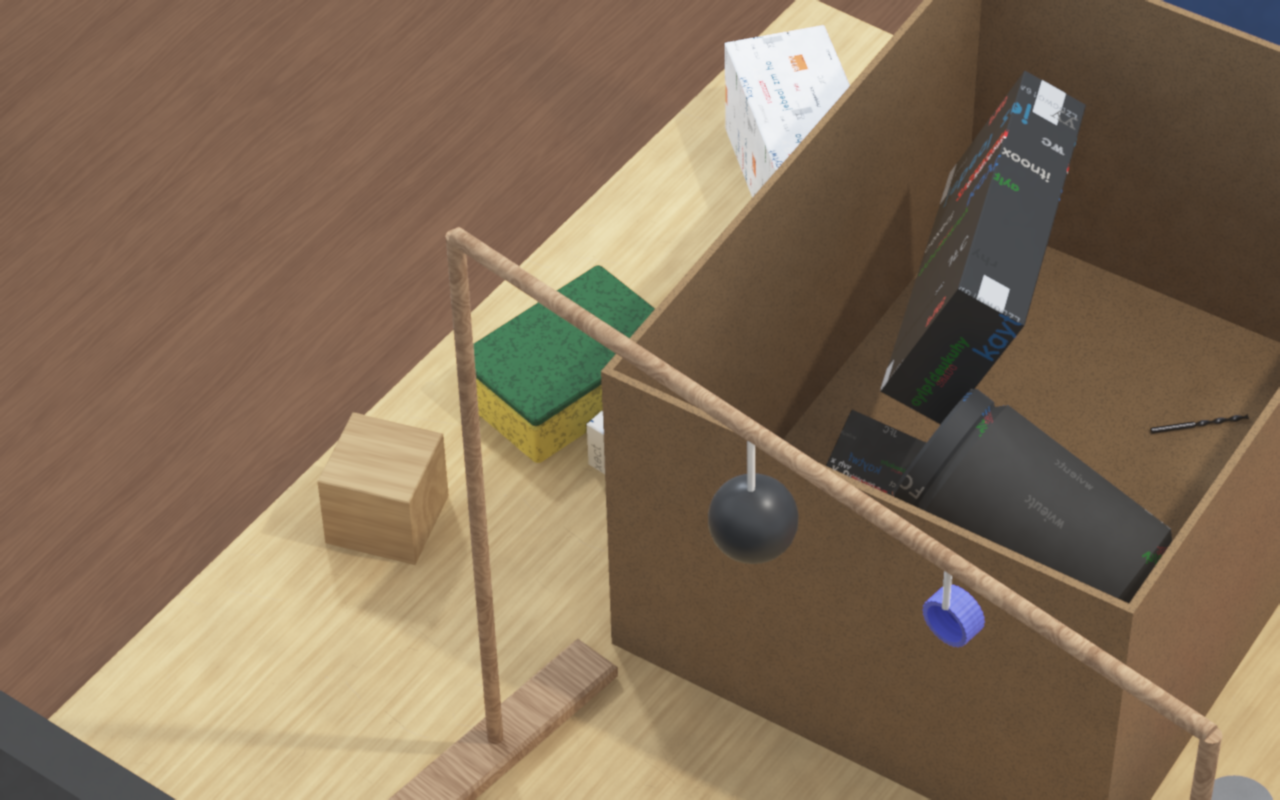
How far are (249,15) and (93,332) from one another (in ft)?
1.459

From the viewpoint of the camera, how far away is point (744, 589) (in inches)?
72.56

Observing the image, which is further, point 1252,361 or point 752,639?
point 1252,361

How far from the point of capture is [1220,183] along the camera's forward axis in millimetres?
2031

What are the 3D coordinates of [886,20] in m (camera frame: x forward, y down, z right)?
(3.478, -0.373, 0.242)

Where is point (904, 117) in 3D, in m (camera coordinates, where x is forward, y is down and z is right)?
(2.009, -0.160, 0.150)

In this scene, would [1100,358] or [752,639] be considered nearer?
[752,639]

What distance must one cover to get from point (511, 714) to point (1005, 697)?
0.283 metres

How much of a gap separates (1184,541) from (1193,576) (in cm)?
5.1

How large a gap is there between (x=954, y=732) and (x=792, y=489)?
16.4cm

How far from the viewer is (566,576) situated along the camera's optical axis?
198.3 centimetres

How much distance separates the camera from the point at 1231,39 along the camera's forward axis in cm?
195.4

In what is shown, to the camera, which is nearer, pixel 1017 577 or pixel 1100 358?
pixel 1017 577

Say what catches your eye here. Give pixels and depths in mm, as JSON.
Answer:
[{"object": "sponge", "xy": [552, 365], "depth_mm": 2039}]

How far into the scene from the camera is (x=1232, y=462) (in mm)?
1738

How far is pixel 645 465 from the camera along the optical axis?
182.0cm

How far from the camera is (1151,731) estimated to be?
5.934 ft

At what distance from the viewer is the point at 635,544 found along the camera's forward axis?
187.2 cm
